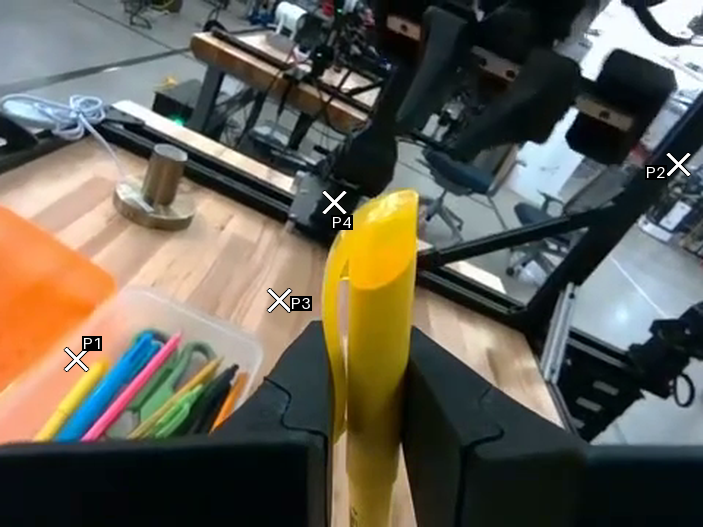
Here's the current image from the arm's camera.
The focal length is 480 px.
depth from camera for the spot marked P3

Its depth is about 21.6 inches.

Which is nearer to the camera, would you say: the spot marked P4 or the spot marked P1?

The nearer one is the spot marked P1.

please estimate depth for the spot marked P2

Maybe 25.0 inches.

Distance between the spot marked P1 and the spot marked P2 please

28.6 inches

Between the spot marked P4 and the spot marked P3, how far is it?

8.1 inches

